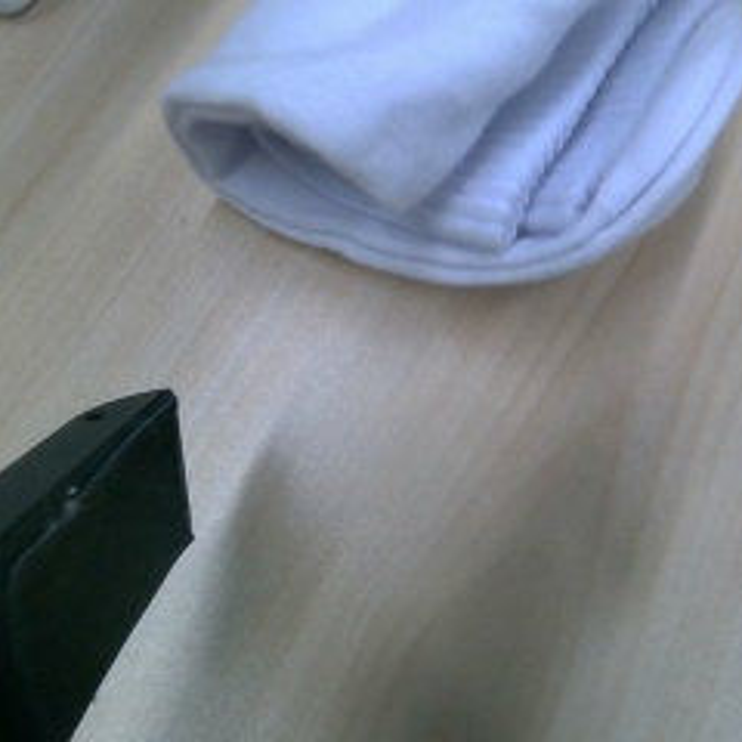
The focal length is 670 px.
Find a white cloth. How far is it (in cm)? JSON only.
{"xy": [459, 140], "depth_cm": 9.5}
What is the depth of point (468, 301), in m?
0.13
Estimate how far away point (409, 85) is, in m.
0.09
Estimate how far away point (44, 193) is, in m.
0.13
